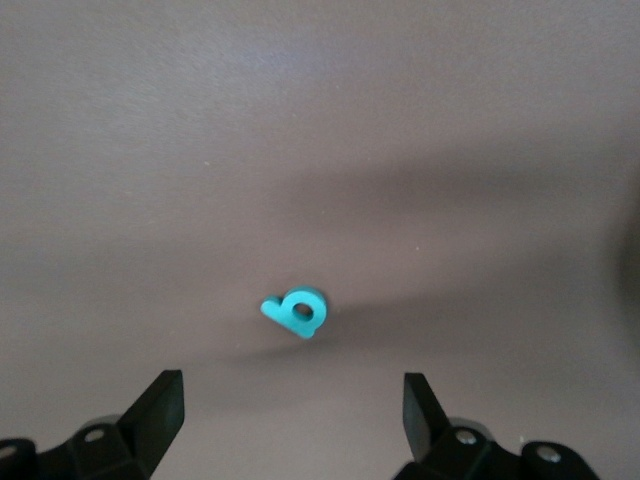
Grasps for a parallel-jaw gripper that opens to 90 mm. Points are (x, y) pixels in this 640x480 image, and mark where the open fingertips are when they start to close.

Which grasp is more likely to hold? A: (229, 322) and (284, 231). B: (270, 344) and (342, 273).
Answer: B

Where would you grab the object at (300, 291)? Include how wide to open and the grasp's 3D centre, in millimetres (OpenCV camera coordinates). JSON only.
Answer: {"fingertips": [[275, 335], [321, 270]], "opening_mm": 46, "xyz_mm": [-13, 33, 208]}

